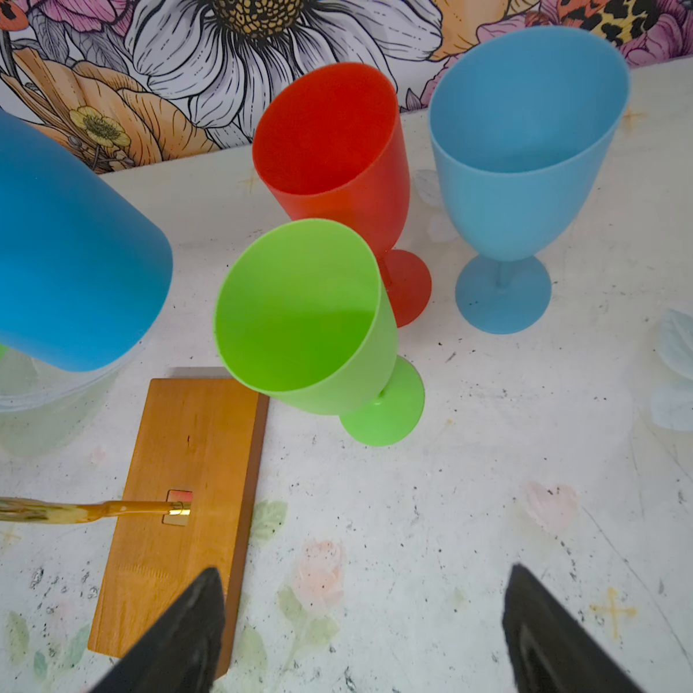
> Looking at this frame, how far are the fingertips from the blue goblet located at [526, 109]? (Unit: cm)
~23.9 centimetres
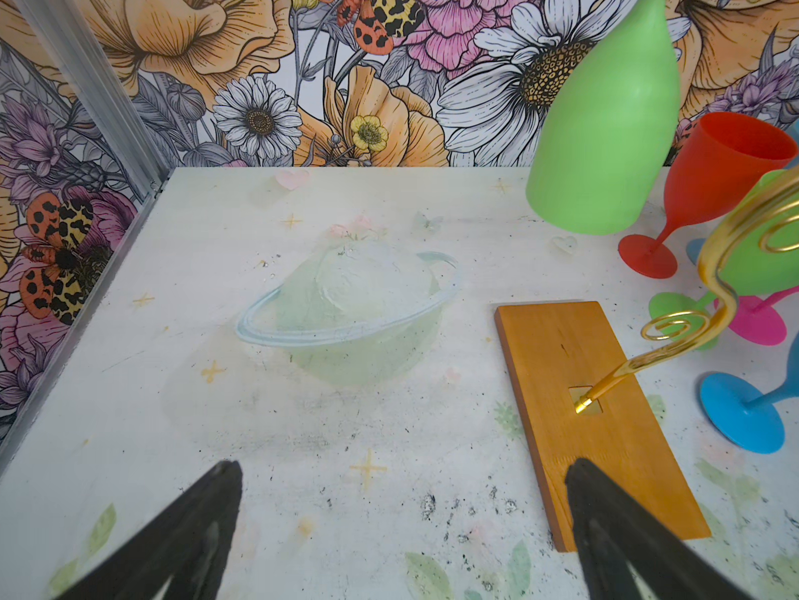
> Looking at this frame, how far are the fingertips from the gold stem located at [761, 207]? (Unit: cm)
~18.6 centimetres
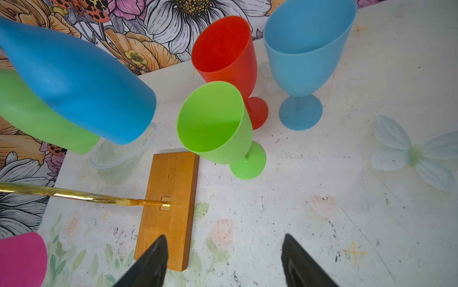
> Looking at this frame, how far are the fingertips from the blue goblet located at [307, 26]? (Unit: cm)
~24.8 centimetres
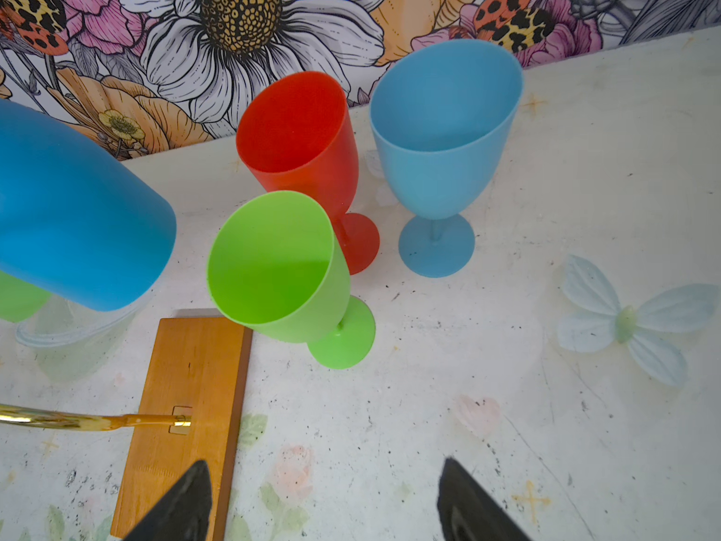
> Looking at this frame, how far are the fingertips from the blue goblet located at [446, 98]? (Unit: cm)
~24.0 centimetres
